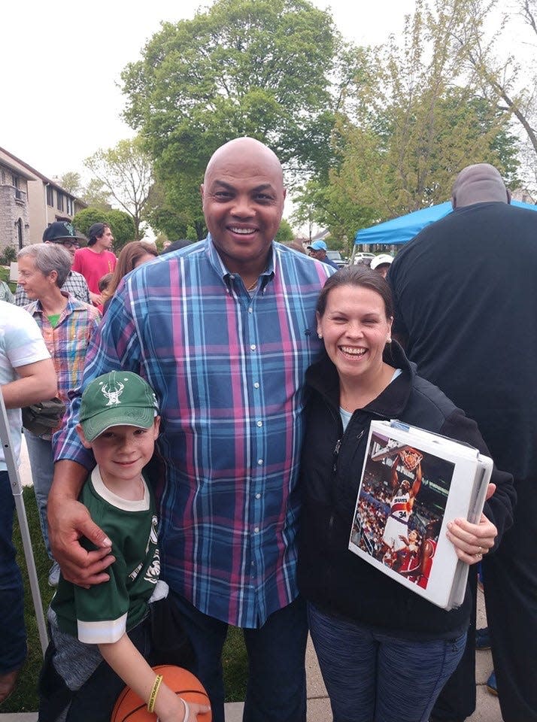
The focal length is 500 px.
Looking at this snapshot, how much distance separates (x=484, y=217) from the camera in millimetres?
2080

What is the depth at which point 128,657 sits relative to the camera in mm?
1427

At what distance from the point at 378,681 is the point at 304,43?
31.2 metres

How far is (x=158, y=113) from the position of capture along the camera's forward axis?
27.0m

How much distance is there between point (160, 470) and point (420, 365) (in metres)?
1.16

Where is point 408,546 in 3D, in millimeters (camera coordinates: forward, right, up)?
(1407, 393, -520)

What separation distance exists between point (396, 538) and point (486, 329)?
38.2 inches

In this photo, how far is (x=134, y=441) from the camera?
4.82ft

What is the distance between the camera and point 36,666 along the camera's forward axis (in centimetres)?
276

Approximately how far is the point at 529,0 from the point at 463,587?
75.4ft

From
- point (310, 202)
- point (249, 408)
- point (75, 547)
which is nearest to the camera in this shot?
point (75, 547)

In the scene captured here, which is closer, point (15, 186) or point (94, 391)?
point (94, 391)

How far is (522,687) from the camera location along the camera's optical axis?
2172mm

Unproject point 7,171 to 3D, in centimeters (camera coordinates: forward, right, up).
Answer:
(3888, -2020, 1466)

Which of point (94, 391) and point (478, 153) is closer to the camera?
point (94, 391)

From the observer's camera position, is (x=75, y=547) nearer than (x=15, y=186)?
Yes

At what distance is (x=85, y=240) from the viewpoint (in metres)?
34.6

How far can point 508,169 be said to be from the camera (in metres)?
31.3

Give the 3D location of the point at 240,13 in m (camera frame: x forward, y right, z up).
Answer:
(26.98, -1.52, 18.67)

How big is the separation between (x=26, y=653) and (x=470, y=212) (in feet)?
9.75

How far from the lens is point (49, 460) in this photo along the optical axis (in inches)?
137

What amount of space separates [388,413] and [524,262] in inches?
37.4

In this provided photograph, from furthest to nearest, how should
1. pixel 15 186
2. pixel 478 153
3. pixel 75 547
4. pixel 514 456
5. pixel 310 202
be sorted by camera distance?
pixel 15 186
pixel 310 202
pixel 478 153
pixel 514 456
pixel 75 547
